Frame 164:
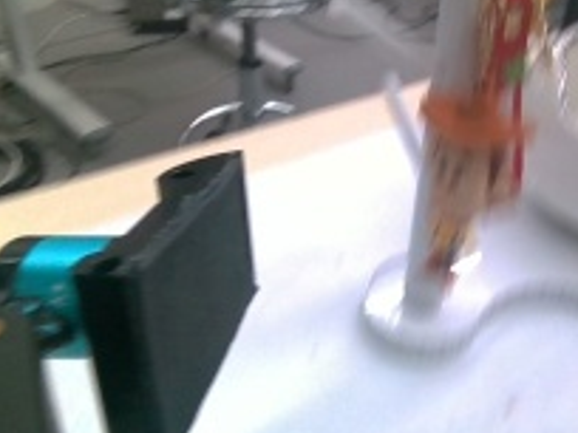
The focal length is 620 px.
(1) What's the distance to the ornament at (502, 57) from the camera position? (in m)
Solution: 0.185 m.
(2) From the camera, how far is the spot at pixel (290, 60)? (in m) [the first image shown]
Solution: 1.823 m.
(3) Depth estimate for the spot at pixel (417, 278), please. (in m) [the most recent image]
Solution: 0.281 m.
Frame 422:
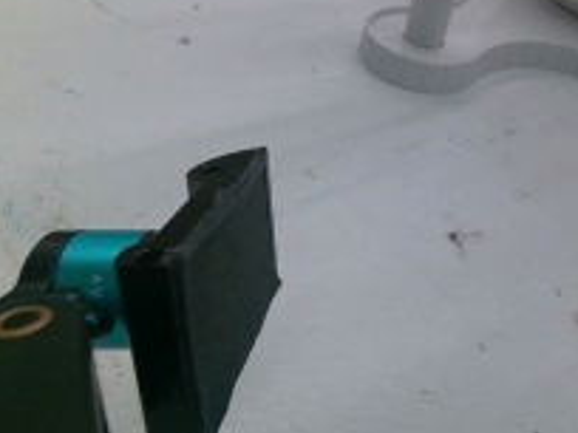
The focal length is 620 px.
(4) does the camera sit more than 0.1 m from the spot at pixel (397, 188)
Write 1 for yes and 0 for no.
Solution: 1
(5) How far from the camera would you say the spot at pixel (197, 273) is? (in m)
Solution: 0.079 m.
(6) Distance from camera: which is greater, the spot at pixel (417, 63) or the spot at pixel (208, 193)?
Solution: The spot at pixel (417, 63).
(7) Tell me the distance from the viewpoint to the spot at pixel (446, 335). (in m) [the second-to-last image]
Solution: 0.280 m.
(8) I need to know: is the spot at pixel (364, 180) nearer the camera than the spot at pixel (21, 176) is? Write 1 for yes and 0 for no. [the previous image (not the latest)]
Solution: 1
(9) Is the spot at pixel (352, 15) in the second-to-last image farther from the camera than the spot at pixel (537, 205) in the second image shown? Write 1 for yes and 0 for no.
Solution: 1
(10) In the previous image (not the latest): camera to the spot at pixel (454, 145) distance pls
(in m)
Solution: 0.202 m.
